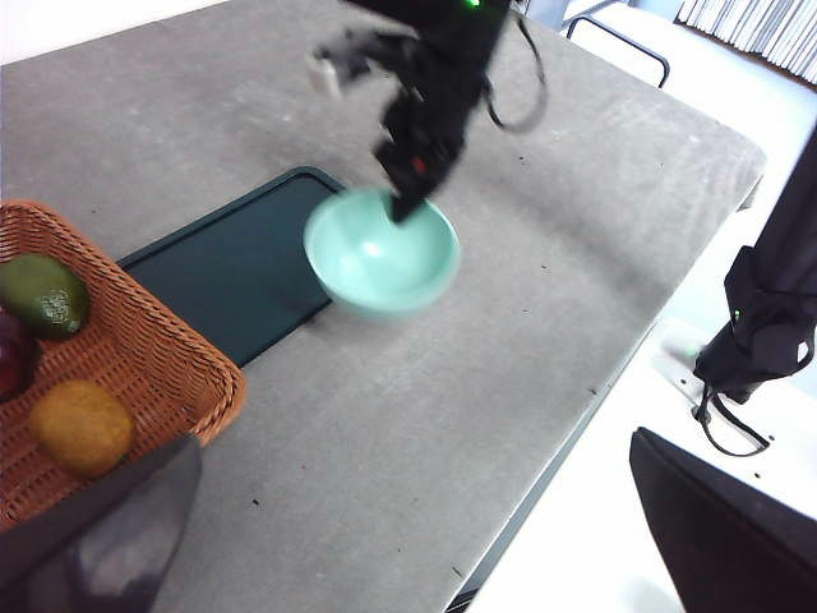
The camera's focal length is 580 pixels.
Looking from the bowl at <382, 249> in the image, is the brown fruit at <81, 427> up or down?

down

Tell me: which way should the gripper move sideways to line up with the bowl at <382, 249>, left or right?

left

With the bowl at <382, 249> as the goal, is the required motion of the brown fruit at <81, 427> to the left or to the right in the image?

right

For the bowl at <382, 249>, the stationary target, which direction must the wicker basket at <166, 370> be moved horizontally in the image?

right

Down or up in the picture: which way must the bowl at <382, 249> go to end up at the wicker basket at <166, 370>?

down

